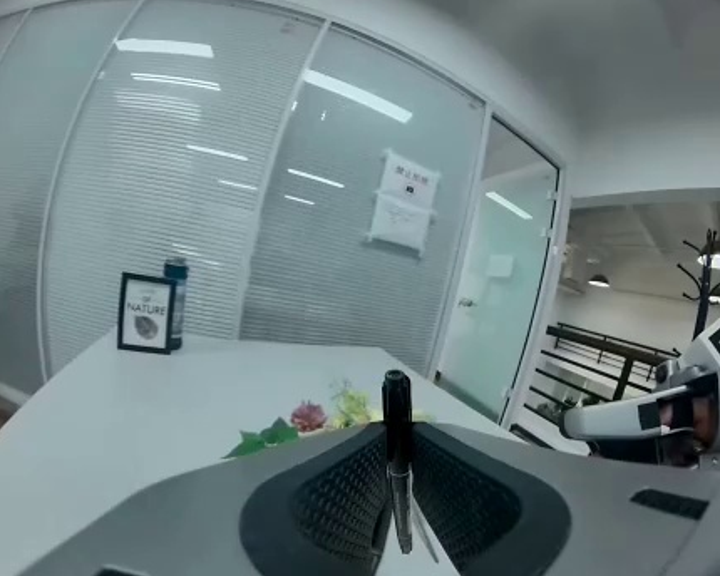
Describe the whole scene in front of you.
My gripper is in the foreground above a white table, with a black marker upright between its fingers. A small framed print, a dark bottle and some flowers with green leaves are on or near the table. Behind it are a striped, frosted partition with paper notices and a door, and a railing and coat rack are off to the right.

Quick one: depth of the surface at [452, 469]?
70 mm

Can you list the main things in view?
Marker, picture frame, dark bottle, flowers, white table, glass partition, coat rack

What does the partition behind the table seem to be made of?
It seems to be made of glass panels with a frosted, striped finish.

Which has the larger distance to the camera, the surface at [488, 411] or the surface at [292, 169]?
the surface at [488, 411]

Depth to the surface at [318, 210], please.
1178 mm

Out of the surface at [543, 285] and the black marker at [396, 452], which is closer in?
the black marker at [396, 452]

